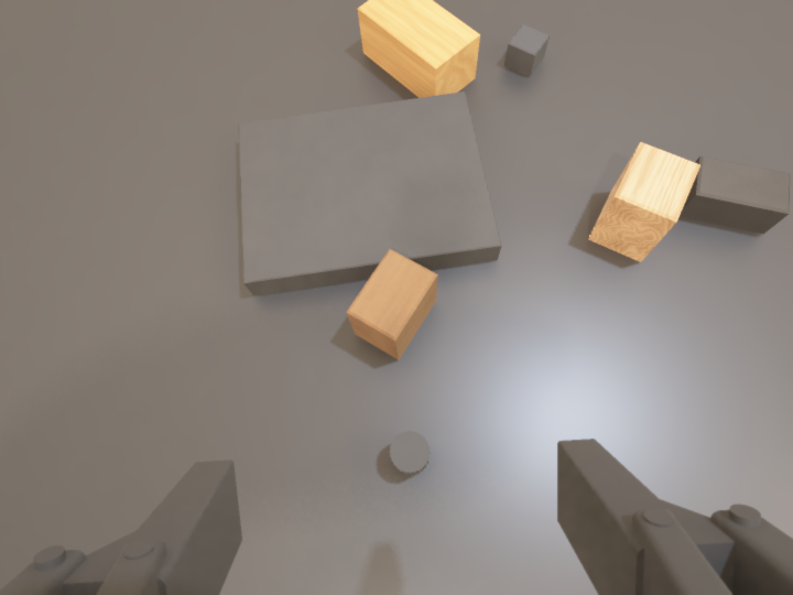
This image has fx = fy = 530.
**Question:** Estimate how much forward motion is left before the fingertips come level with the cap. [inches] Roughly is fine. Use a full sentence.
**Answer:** The remaining forward travel before the fingers are even with the cap is 5 inches.

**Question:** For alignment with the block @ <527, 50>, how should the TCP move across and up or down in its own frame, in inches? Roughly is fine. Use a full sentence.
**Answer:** The planar move that aligns the end effector with the block @ <527, 50> is 4 inches to the right and 7 inches up.

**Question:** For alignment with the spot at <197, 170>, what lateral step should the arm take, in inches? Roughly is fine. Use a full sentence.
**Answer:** Compared with the fingertips, the spot at <197, 170> sits off to the side by 5 inches to the left.

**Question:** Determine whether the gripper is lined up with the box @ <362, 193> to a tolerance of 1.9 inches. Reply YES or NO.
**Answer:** NO

